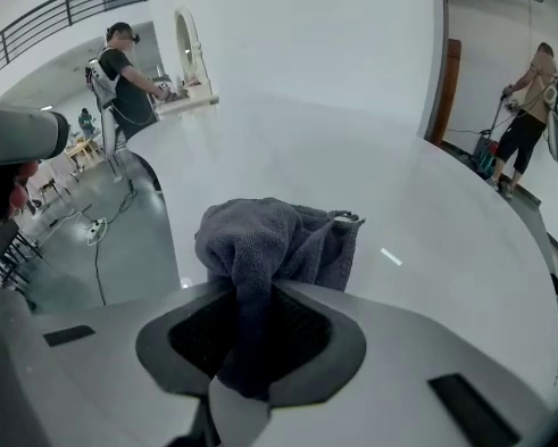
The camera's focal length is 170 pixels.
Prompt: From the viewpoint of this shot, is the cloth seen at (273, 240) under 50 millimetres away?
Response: No

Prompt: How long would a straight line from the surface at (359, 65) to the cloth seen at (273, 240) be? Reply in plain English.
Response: Straight-line distance, the surface at (359, 65) to the cloth seen at (273, 240): 510 millimetres.

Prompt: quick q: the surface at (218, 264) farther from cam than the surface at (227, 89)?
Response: No

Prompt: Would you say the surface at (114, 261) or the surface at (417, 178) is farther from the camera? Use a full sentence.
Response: Checking the surface at (114, 261) against the surface at (417, 178), the farther from the camera turns out to be the surface at (114, 261).

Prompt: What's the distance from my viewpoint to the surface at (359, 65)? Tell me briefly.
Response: The surface at (359, 65) sits 316 millimetres from the camera.

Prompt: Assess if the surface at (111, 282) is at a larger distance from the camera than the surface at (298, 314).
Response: Yes

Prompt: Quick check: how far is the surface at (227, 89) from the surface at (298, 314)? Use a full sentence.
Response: From the surface at (227, 89) to the surface at (298, 314) it is 1207 millimetres.

